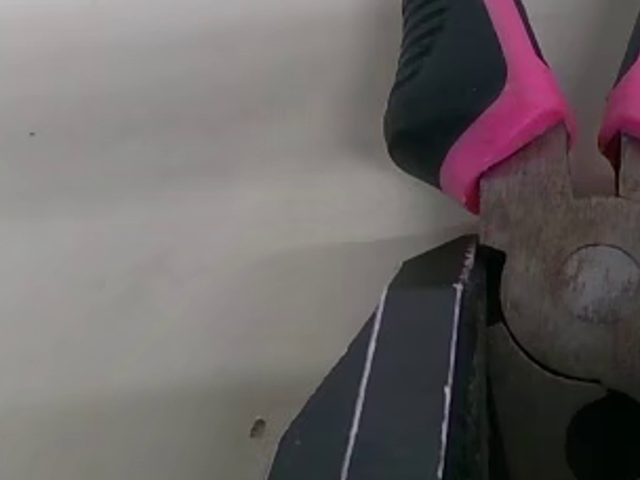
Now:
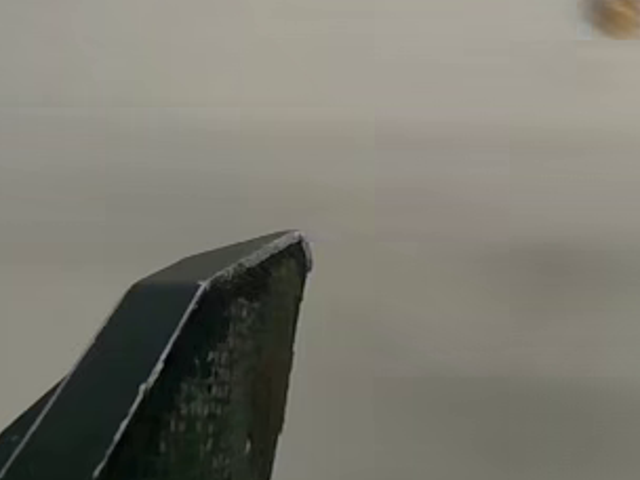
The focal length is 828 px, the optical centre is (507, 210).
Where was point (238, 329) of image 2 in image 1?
on the gripper
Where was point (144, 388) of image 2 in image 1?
on the gripper
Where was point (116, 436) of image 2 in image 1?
on the gripper
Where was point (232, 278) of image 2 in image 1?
on the gripper
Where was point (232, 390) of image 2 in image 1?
on the gripper
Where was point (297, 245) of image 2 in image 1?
on the gripper
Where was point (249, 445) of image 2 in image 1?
on the gripper
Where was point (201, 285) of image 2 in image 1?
on the gripper
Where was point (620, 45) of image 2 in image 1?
out of view
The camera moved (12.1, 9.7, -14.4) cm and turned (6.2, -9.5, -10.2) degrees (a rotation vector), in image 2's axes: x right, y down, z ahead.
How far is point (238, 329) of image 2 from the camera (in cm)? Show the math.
Same point in image 1: it moves with the camera, so can't triangulate
Depth ~ 7.7 cm
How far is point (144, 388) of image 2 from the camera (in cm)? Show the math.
Same point in image 1: it moves with the camera, so can't triangulate
Depth ~ 6.1 cm
